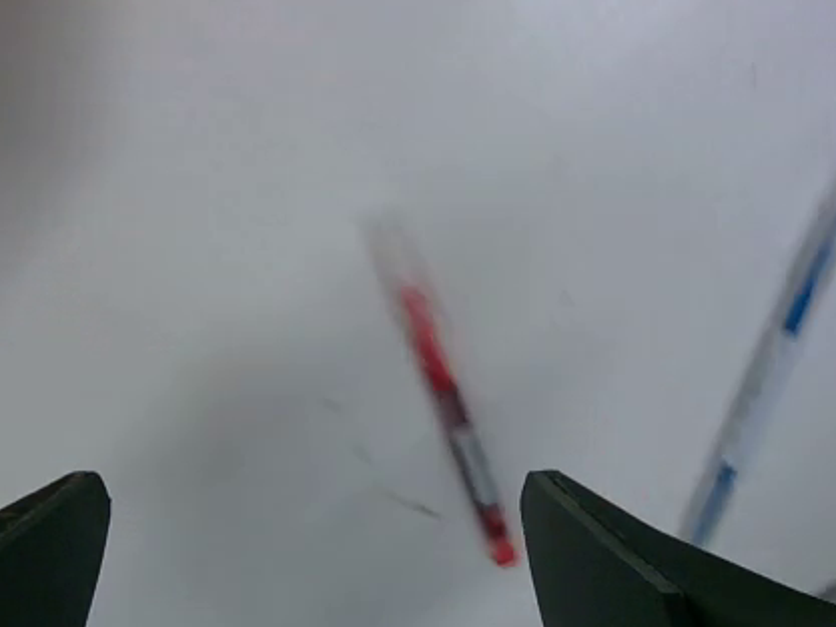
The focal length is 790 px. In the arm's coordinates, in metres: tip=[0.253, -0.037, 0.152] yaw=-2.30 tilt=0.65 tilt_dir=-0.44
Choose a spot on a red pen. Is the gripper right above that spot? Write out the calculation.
Red pen: at (405, 281)
Where the gripper would land: (411, 347)
Gap right in the image ≈ -0.002 m
Gap up in the image ≈ 0.023 m
Image right, in the arm's axes = (cos(yaw), sin(yaw)) = (cos(-2.30), sin(-2.30)) = (-0.666, -0.746)
Image up, in the arm's axes = (-sin(yaw), cos(yaw)) = (0.746, -0.666)
Move = gap right · image right + gap up · image up = -0.002 · (-0.666, -0.746) + 0.023 · (0.746, -0.666) = (0.018, -0.014) m
New position = tip + move = (0.253, -0.037) + (0.018, -0.014) = (0.271, -0.051) m
Distance to move = √(0.018² + (-0.014)²) = 0.023 m
Lined up (within 0.02 m)? 0.023 ≥ 0.02, so no
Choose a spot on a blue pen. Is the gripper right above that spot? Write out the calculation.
Blue pen: at (824, 241)
Where the gripper would land: (411, 347)
Gap right in the image ≈ 0.129 m
Gap up in the image ≈ 0.037 m
Image right, in the arm's axes = (cos(yaw), sin(yaw)) = (cos(-2.30), sin(-2.30)) = (-0.666, -0.746)
Image up, in the arm's axes = (-sin(yaw), cos(yaw)) = (0.746, -0.666)
Move = gap right · image right + gap up · image up = 0.129 · (-0.666, -0.746) + 0.037 · (0.746, -0.666) = (-0.058, -0.121) m
New position = tip + move = (0.253, -0.037) + (-0.058, -0.121) = (0.195, -0.158) m
Distance to move = √((-0.058)² + (-0.121)²) = 0.134 m
Lined up (within 0.02 m)? 0.134 ≥ 0.02, so no
